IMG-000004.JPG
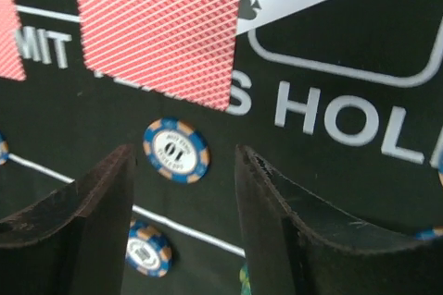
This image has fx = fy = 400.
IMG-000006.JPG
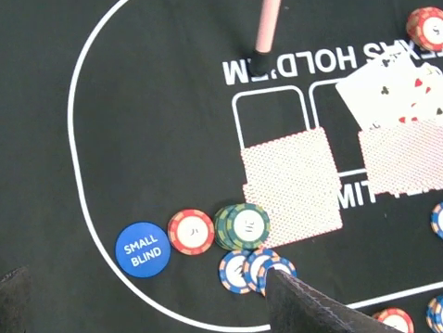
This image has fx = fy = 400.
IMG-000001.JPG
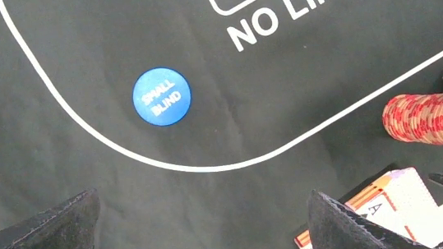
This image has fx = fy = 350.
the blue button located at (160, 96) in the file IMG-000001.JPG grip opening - 0.05 m
